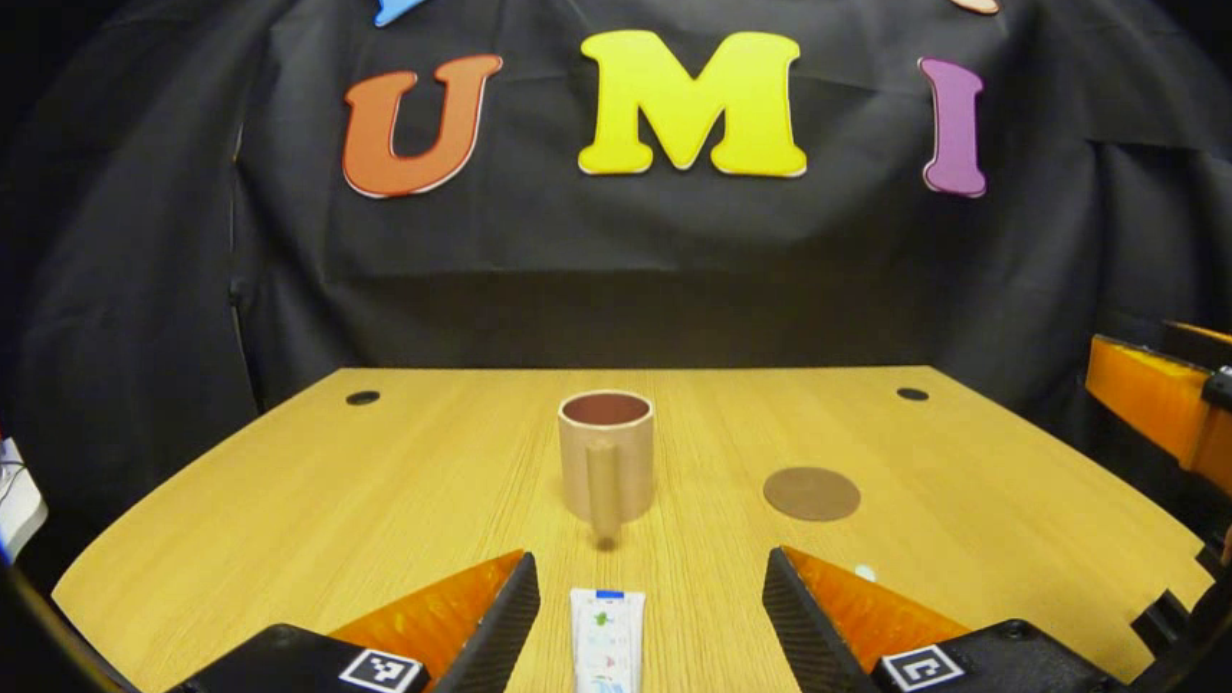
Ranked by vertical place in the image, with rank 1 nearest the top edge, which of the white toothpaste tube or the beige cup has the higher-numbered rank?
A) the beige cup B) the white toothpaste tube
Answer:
B
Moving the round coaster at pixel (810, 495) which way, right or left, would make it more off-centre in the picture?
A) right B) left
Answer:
A
